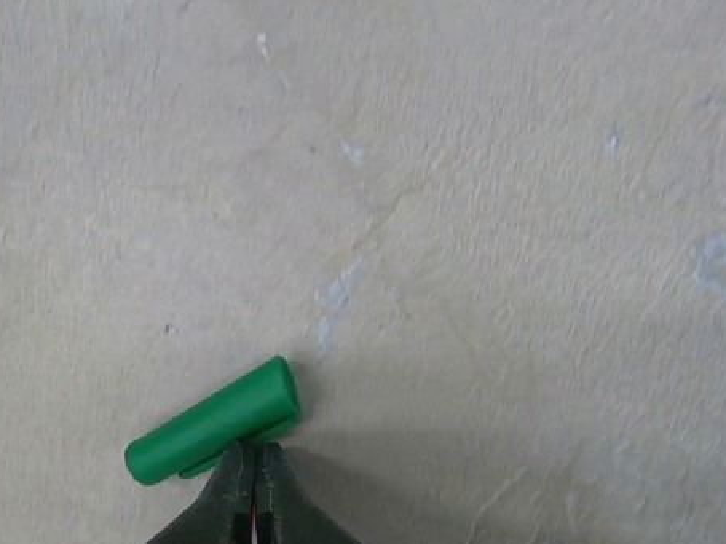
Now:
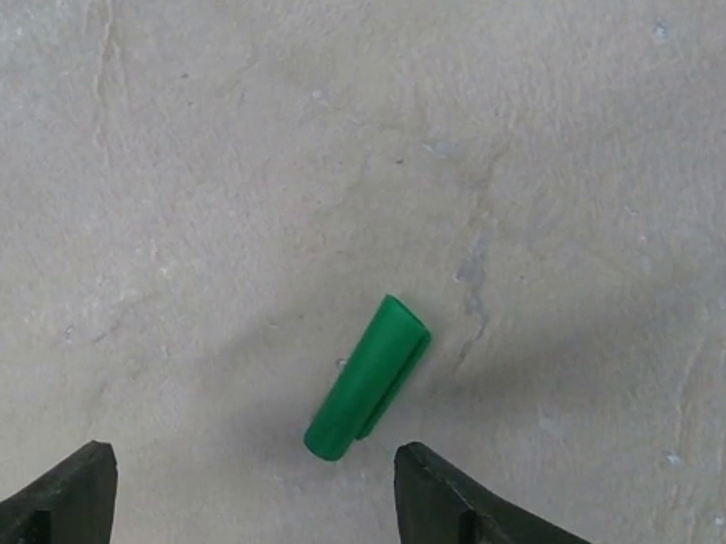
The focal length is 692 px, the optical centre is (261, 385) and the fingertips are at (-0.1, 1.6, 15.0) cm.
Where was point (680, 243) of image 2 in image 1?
[544, 363]
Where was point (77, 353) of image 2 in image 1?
out of view
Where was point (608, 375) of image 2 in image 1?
[421, 465]
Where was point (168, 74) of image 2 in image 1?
out of view
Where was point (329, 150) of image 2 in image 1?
[248, 104]
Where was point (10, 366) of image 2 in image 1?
out of view
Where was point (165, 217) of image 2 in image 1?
[57, 93]
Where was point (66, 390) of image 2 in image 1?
out of view
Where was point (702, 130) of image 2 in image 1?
[611, 259]
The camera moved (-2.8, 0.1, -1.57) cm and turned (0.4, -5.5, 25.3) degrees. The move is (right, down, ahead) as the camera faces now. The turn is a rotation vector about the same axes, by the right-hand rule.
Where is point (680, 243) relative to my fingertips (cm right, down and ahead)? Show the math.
Match in image 1: (544, 363)
Lens distortion: small
With the camera's turn undone = (544, 363) rotated by (-0.4, 5.5, -25.3) degrees = (585, 228)
Disparity in x = 585 - 680 = -95 px
Pixels from centre = 585 - 261 = 324 px
Depth = (focal length * move right - pixels from centre * move ahead) / disparity = (692 * (-2.8) - 324 * (-1.57)) / (-95) = (-1937.6 - (-508.68)) / (-95) = -1428.92 / (-95) = 15.0 cm
Right of the camera ~ 9.2 cm
Down from the camera ~ -3.2 cm
From the fingertips = (right, down, depth) - fingertips = (9.2, -3.2, 15.0) - (-0.1, 1.6, 15.0) = (9.3, -4.8, 0.0) cm
Would closing now pinch that exact spot? no
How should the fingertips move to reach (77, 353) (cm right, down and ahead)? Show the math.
Match in image 1: out of view, so can't triangulate
Depth by eye ~ 18.1 cm
Right of the camera = (x - centre x) * depth / focal length = (77 - 261) * 18.1 / 692 = -4.8 cm
Down from the camera = (y - centre y) * depth / focal length = (353 - 385) * 18.1 / 692 = -0.8 cm
From the fingertips = (right, down, depth) - fingertips = (-4.8, -0.8, 18.1) - (-0.1, 1.6, 15.0) = (-4.7, -2.4, 3.1) cm
Would closing now pinch that exact spot? no
